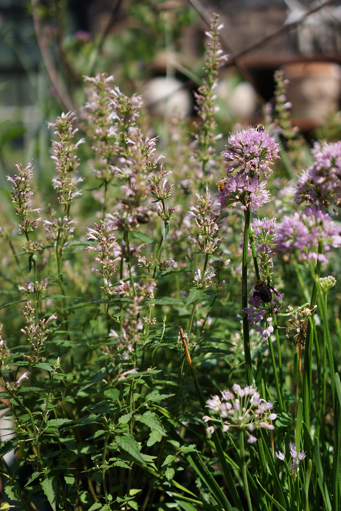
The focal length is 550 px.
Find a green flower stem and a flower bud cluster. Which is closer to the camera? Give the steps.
Green flower stem: at (309, 347), depth ≈ 42.3 cm
Flower bud cluster: at (209, 103), depth ≈ 55.5 cm
Compare the depths: 42.3 < 55.5
Answer: green flower stem
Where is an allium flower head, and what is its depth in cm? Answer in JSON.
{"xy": [241, 410], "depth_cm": 39.6}
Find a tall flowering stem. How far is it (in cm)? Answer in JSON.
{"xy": [64, 188], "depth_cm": 48.3}
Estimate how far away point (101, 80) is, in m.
0.540
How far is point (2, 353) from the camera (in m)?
0.423
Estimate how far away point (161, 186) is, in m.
0.454
